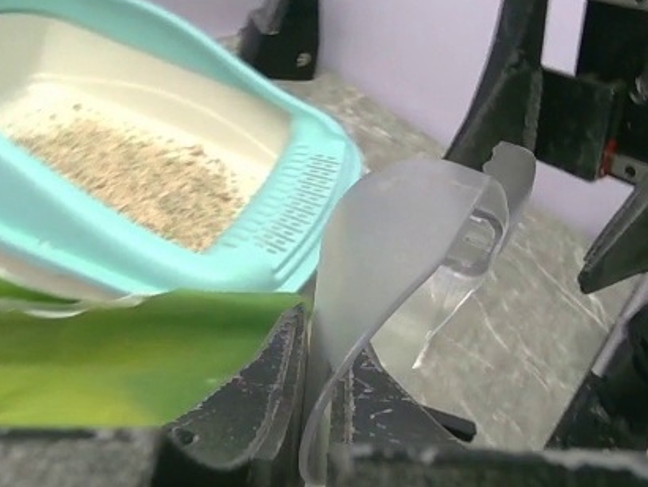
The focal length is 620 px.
### Which is more close to camera, pixel (451, 68) or pixel (111, 215)? Tell me briefly.
Out of pixel (451, 68) and pixel (111, 215), closest to the camera is pixel (111, 215).

### Which of these is closer to the viewer: pixel (351, 432) or pixel (500, 272)? Tell me briefly.
Of pixel (351, 432) and pixel (500, 272), the shallower in depth is pixel (351, 432).

### Along the viewing direction, how far away is pixel (22, 323)? Tell me briefly.
The z-distance from the camera to pixel (22, 323) is 8.4 in.

### How much farther than pixel (372, 399) is pixel (640, 424) from the camera? Tell me briefly.
With pixel (372, 399) set to zero depth, pixel (640, 424) sits at 19.4 in.

### So how far is pixel (640, 424) from pixel (351, 432)? Tell me briefly.
Measured in 3D, the distance from pixel (640, 424) to pixel (351, 432) is 24.0 in.

